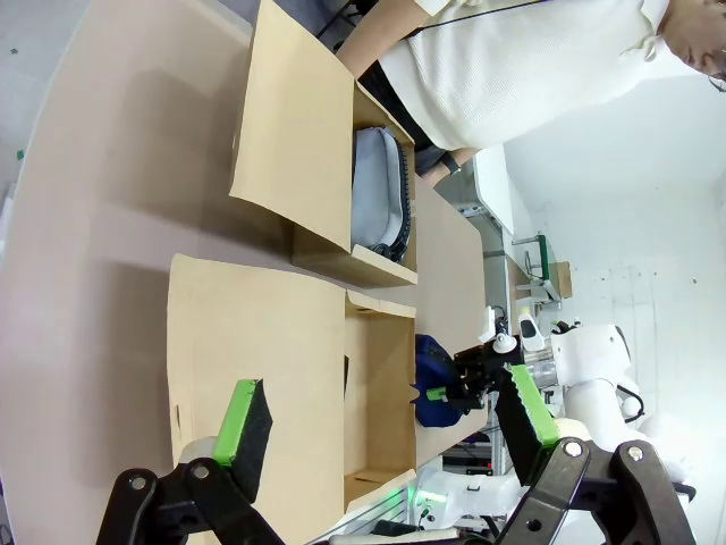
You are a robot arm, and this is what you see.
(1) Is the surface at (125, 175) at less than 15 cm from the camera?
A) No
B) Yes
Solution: A
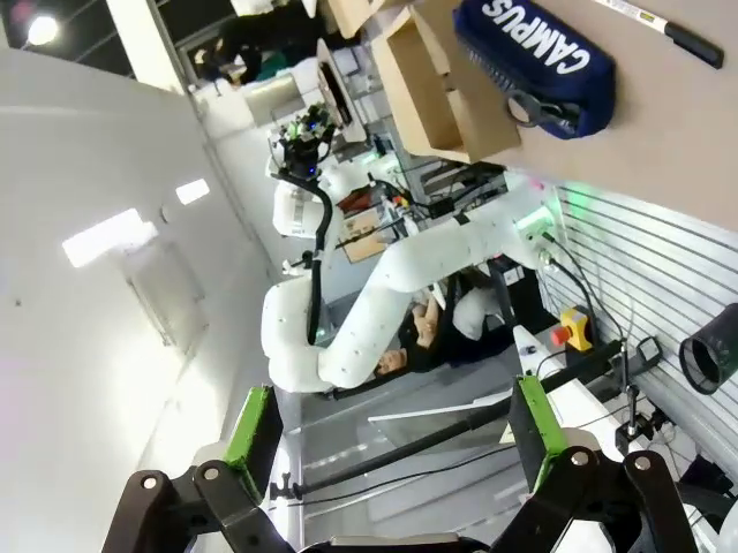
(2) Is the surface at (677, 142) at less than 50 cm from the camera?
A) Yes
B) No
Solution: A
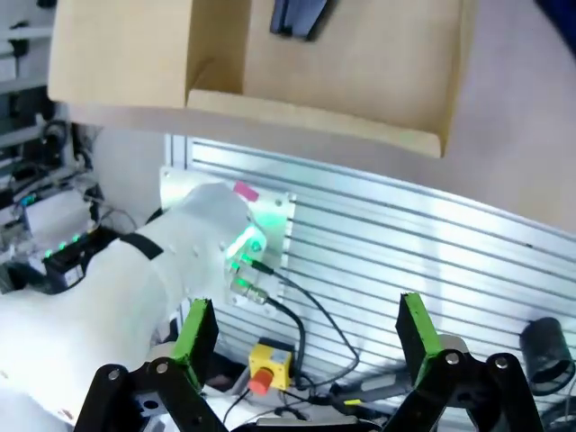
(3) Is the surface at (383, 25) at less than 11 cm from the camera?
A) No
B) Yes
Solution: A
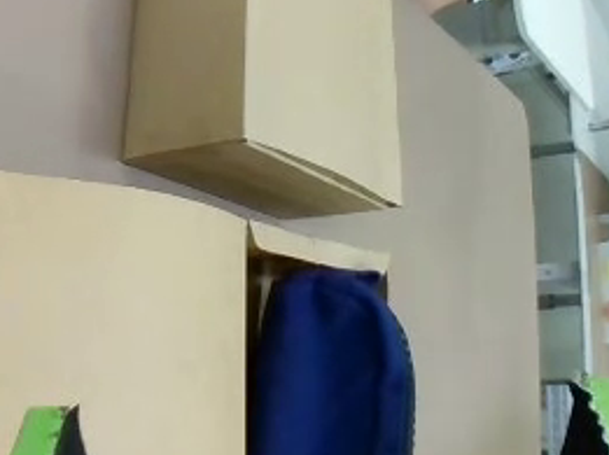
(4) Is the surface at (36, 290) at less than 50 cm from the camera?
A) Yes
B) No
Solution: A
